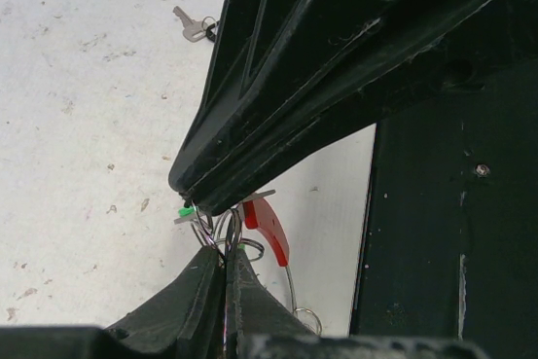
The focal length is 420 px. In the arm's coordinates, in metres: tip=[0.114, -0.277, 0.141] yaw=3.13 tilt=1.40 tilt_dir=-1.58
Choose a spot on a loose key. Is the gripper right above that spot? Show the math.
Loose key: at (192, 26)
Going straight down, the gripper lands at: (235, 336)
Gap right in the image ≈ -0.045 m
Gap up in the image ≈ 0.283 m
Image right, in the arm's axes = (cos(yaw), sin(yaw)) = (cos(3.13), sin(3.13)) = (-1.000, 0.012)
Image up, in the arm's axes = (-sin(yaw), cos(yaw)) = (-0.012, -1.000)
Move = gap right * image right + gap up * image up = -0.045 * (-1.000, 0.012) + 0.283 * (-0.012, -1.000) = (0.042, -0.284) m
New position = tip + move = (0.114, -0.277) + (0.042, -0.284) = (0.156, -0.561) m
Length of the move = sqrt(0.042^2 + (-0.284)^2) = 0.287 m
Lined up (within 0.02 m)? 0.287 >= 0.02, so no
